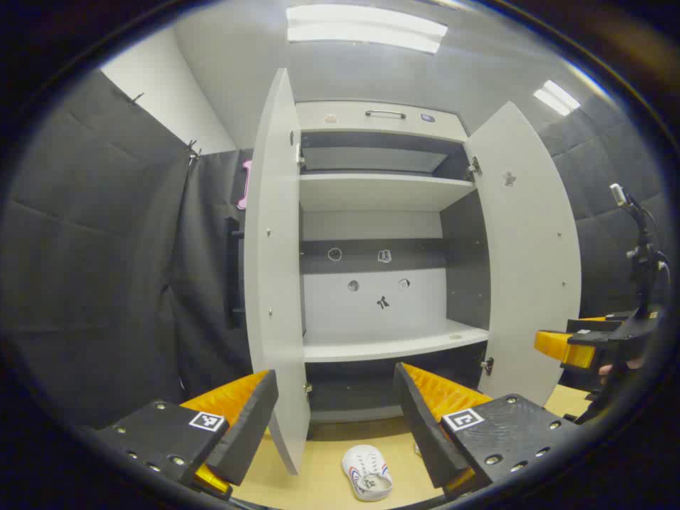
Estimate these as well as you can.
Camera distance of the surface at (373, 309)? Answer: 74.1 cm.
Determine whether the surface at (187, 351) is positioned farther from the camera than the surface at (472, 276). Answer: Yep.
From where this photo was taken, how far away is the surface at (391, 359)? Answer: 66.4 cm.
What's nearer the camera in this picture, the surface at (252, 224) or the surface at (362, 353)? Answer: The surface at (252, 224).
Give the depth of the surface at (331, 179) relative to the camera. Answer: 52.9 cm.
